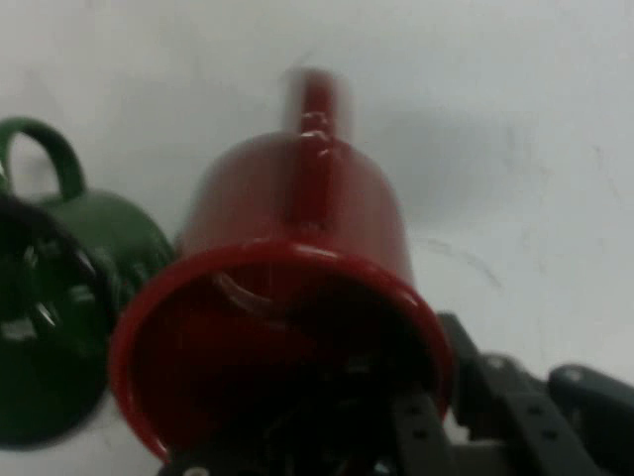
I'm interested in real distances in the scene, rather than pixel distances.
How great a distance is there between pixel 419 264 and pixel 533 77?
9.4cm

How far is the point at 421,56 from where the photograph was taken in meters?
0.259

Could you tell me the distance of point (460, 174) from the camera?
266 millimetres

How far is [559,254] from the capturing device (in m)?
0.268

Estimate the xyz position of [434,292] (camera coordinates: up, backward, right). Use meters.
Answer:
(-0.025, -0.279, 0.054)

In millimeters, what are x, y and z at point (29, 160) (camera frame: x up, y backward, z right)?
(37, -293, -140)

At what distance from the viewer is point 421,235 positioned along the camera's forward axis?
27.4 cm

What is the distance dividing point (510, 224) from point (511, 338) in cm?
5.4

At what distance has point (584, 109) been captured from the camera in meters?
0.254

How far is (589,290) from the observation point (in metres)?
0.269

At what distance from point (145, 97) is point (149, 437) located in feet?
0.553

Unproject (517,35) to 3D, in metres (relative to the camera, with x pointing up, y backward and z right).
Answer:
(0.084, -0.252, 0.083)

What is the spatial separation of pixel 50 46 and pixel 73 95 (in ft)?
0.080

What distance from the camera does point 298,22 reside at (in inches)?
10.34

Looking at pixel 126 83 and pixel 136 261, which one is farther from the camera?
pixel 126 83

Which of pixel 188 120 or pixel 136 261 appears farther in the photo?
pixel 188 120

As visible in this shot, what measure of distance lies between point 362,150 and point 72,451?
0.222 m

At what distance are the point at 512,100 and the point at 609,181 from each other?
5.4 cm

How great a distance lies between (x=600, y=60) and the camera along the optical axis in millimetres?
250

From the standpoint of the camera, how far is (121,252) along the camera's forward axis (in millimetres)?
236
